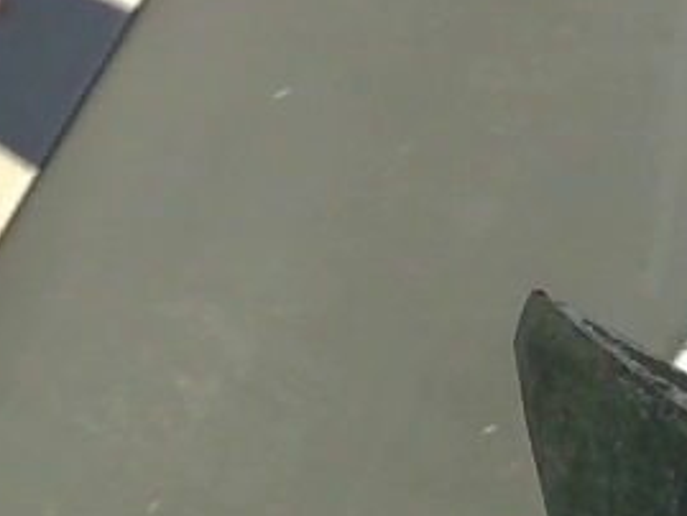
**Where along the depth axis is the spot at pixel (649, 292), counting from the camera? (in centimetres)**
37.9 cm.

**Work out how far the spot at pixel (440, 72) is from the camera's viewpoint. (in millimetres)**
423 mm.

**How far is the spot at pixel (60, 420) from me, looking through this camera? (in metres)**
0.441 m.

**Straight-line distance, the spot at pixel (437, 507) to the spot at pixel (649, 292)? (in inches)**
4.4 in.

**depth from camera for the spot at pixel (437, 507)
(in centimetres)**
38.5 cm.

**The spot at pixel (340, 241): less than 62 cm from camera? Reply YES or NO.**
YES.

